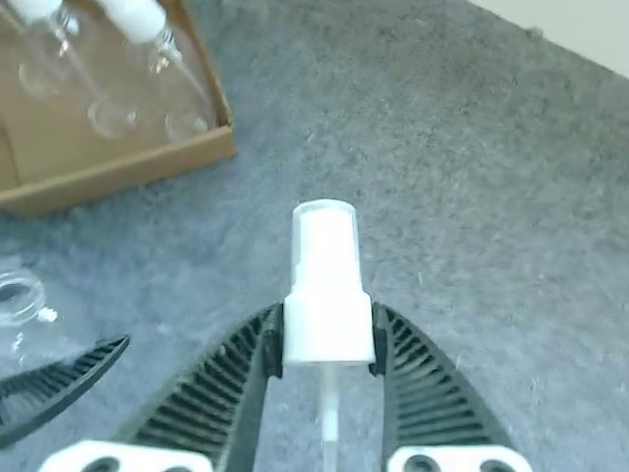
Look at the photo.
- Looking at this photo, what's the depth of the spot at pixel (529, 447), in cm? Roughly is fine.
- ~30 centimetres
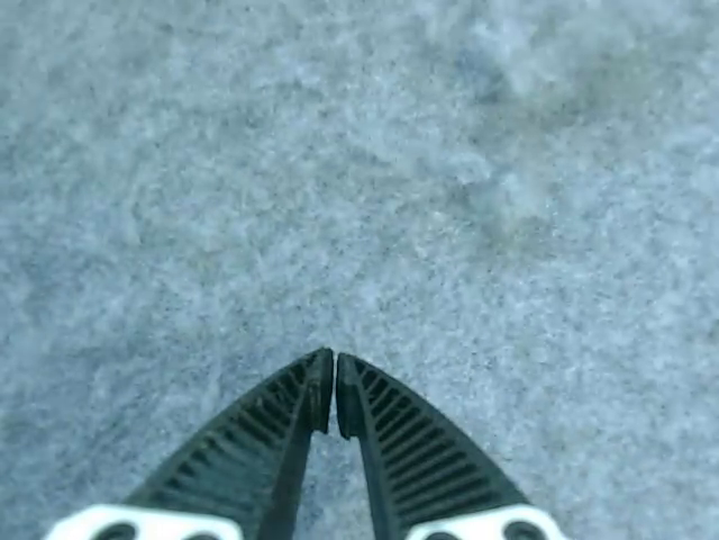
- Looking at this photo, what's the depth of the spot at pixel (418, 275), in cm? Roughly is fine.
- ~14 centimetres
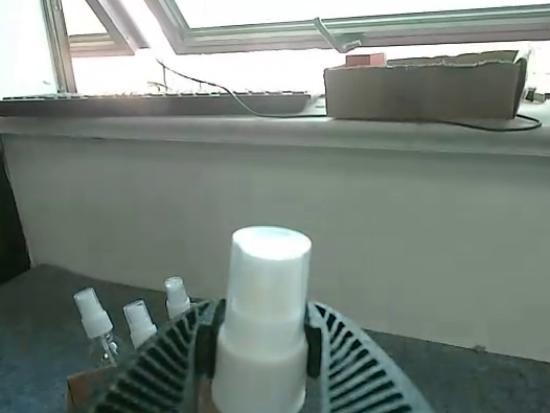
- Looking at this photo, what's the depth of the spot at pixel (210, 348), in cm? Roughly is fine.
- ~11 centimetres
